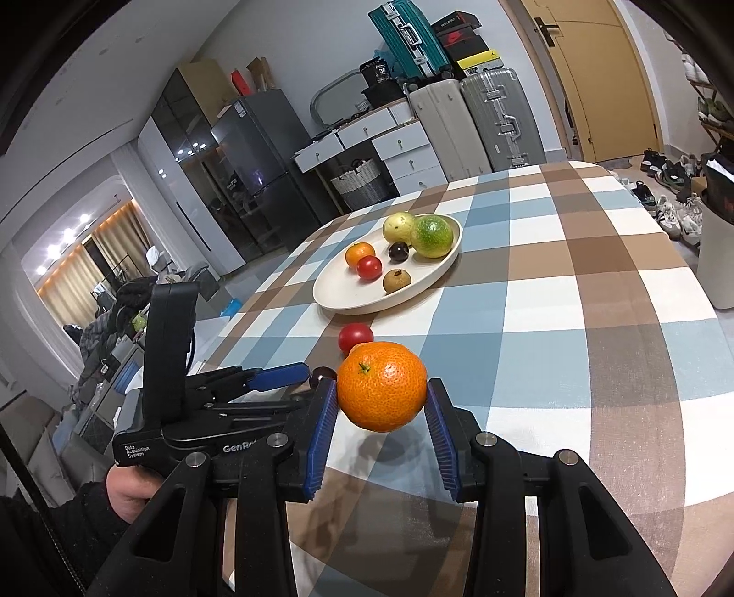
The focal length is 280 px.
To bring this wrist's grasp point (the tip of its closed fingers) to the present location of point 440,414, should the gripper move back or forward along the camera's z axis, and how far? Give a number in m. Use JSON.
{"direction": "back", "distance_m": 0.038}

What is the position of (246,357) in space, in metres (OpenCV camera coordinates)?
(-0.190, 0.056, 0.364)

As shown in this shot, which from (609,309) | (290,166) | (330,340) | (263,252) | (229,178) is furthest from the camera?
(263,252)

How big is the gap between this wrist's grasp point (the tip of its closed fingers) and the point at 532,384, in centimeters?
10.2

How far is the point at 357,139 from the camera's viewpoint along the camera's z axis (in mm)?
1584

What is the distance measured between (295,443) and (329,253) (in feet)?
1.58

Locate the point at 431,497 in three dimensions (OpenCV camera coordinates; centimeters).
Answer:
(2.9, 10.3, 13.7)

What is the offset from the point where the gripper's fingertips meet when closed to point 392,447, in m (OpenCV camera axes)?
(0.006, 0.049, 0.045)

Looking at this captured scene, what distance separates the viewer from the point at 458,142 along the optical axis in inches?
54.93

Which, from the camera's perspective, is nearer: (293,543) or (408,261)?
(293,543)

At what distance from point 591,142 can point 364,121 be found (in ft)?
5.06

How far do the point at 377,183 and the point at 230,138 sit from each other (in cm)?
135.9

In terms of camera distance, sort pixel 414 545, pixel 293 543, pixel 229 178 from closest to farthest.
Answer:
pixel 414 545 < pixel 293 543 < pixel 229 178

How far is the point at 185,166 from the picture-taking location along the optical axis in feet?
7.13

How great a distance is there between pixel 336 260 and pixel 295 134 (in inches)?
87.53

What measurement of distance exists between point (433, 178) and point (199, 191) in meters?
2.49

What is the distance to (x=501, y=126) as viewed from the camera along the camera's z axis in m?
1.21

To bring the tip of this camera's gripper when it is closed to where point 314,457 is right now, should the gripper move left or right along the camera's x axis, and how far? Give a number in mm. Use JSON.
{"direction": "left", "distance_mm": 20}

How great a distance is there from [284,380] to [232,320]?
339 mm

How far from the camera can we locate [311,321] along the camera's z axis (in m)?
0.35

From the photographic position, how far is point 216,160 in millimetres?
2054

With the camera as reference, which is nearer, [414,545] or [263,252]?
[414,545]

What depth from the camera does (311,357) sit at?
29.4cm

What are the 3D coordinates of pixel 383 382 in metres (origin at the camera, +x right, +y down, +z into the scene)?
(0.001, 0.026, 0.111)

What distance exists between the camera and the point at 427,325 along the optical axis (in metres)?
0.25

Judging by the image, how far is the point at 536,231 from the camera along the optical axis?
11.01 inches

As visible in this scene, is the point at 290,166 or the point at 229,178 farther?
the point at 229,178
